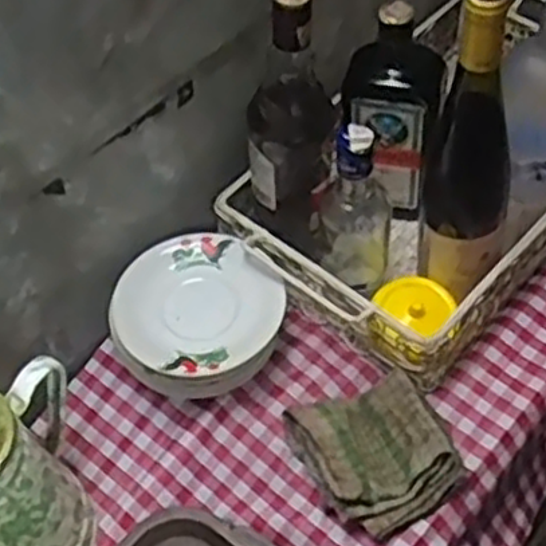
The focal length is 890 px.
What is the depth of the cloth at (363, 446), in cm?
73.5
